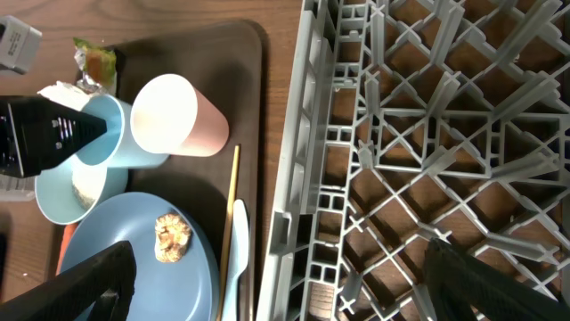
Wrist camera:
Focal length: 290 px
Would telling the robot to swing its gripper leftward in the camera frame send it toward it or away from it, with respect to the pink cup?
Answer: toward it
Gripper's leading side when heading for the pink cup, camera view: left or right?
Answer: left
